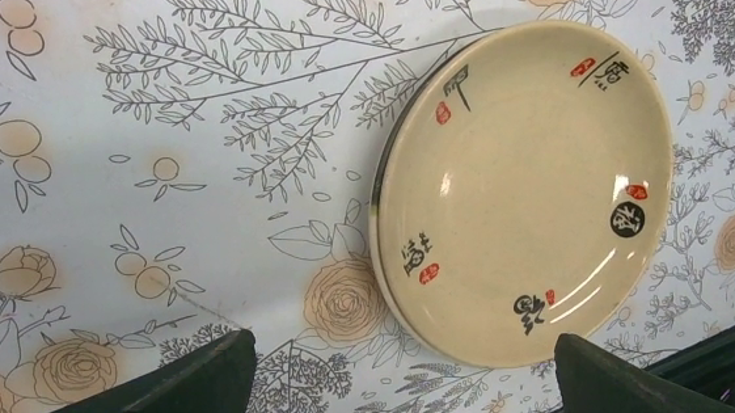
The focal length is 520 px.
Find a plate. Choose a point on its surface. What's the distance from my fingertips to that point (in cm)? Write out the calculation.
Where the fingertips would meet: at (404, 346), depth ≈ 14.9 cm
Plate: at (519, 203), depth ≈ 24.2 cm
Ahead = object depth - fingertip depth = 24.2 - 14.9 = 9.3 cm
Right of the fingertips ≈ 5.3 cm
Down from the fingertips ≈ -5.6 cm
Distance = sqrt(ahead^2 + right^2 + down^2) = sqrt(9.3^2 + 5.3^2 + (-5.6)^2) = 12.1 cm
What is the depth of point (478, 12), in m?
0.21
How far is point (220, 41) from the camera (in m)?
0.17
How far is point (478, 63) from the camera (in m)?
0.20
